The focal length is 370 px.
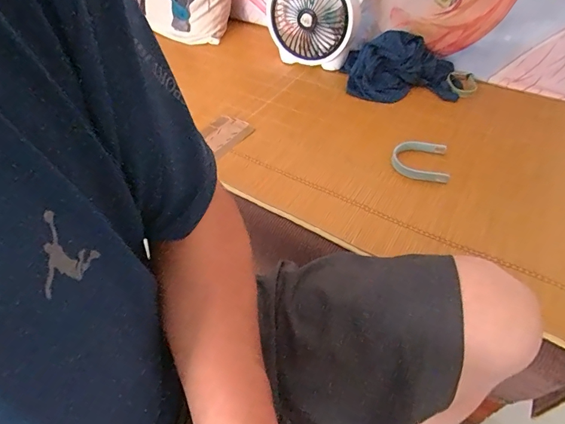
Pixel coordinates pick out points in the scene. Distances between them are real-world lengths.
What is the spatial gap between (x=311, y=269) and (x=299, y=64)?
2.223 ft

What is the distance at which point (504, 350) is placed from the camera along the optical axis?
1.077ft

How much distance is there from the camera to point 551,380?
0.446m

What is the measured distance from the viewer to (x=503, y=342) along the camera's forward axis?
1.074 ft

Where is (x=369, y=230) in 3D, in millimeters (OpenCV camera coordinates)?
(136, 29, 579)

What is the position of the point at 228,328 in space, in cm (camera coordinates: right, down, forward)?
(-4.1, 8.9, 28.8)

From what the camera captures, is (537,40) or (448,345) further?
(537,40)

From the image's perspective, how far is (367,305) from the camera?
0.363 metres

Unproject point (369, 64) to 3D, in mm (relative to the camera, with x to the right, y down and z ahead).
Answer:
(204, -348, 860)

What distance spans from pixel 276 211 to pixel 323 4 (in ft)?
1.783

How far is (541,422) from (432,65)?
76.7cm

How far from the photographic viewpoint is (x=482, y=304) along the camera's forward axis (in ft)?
1.087

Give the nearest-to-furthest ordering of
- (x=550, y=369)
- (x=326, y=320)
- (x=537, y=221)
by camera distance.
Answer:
(x=326, y=320) < (x=550, y=369) < (x=537, y=221)

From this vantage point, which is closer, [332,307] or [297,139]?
[332,307]

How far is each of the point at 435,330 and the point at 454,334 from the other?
0.61 inches

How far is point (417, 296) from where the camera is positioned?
0.353m

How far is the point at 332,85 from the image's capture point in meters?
0.882

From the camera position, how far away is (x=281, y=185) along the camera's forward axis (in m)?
0.638

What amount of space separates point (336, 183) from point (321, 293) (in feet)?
0.946

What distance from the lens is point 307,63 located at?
3.006ft

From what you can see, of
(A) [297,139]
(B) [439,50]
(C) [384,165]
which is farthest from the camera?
(B) [439,50]

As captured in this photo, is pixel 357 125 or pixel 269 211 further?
pixel 357 125

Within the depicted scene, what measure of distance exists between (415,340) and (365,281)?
0.234 feet
